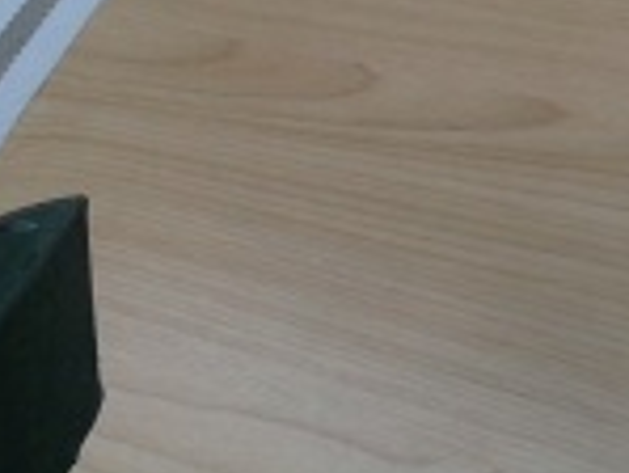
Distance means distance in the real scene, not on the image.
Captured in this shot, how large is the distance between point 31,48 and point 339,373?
0.466 ft

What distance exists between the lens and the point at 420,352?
0.633ft

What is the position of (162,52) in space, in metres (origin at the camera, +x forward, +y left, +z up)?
(0.256, 0.043, 0.052)

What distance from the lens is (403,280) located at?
0.203 metres

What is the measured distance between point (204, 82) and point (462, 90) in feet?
0.227

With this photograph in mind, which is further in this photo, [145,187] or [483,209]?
[145,187]

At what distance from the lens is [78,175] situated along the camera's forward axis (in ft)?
0.777

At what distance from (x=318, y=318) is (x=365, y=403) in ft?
0.073

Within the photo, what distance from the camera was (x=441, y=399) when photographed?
0.186m

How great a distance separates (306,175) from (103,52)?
79 millimetres

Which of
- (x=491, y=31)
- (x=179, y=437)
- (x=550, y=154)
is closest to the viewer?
(x=179, y=437)

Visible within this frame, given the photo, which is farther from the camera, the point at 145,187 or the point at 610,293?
the point at 145,187

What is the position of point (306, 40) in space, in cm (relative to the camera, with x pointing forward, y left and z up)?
(24.9, 0.2, 5.4)

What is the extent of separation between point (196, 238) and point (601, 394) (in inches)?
3.83

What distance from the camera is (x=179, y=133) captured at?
0.238m

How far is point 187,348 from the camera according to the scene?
203 mm

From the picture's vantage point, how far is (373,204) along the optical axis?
215 mm

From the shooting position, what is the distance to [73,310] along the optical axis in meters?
0.095

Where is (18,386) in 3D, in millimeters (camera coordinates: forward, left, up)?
(79, 25, -13)

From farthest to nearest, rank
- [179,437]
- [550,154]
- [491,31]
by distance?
[491,31] > [550,154] > [179,437]

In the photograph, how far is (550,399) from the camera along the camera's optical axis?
0.182 m

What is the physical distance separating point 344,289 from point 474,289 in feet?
0.094

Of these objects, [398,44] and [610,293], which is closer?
[610,293]
